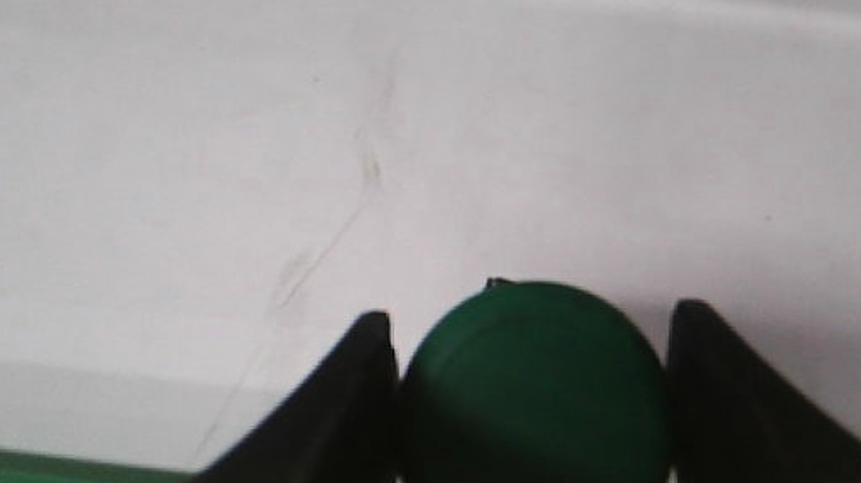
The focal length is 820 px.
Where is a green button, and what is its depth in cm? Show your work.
Pixel: (538, 441)
Opposite edges: (401, 425), (668, 425)
Size in pixels = 668 - 401 = 267 px
Real size: about 3.3 cm
Distance = focal length * real size / size in pixels = 820 * 3.3 / 267 = 10.1 cm
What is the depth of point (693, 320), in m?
0.107
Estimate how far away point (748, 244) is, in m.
0.237
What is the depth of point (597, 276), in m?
0.235
